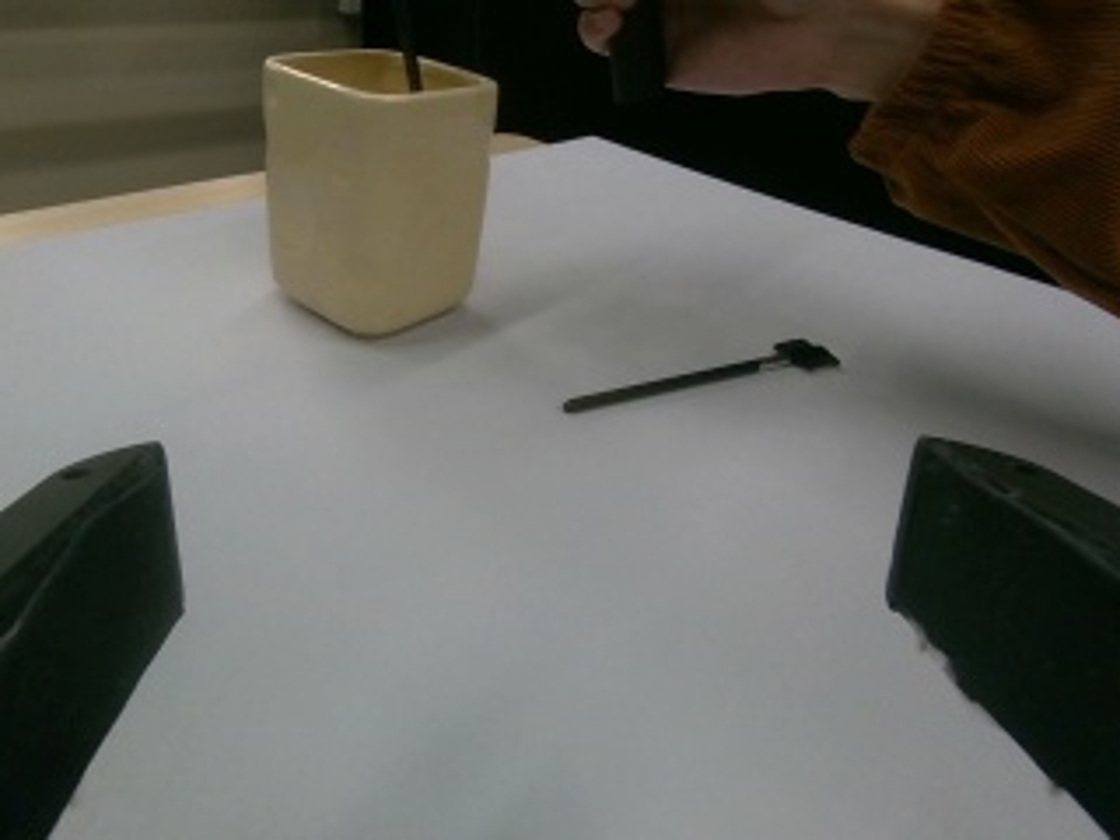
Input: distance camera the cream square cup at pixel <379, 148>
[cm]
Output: 30 cm.
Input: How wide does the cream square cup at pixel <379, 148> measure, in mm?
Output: 98 mm.
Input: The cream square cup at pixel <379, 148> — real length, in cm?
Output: 14 cm.
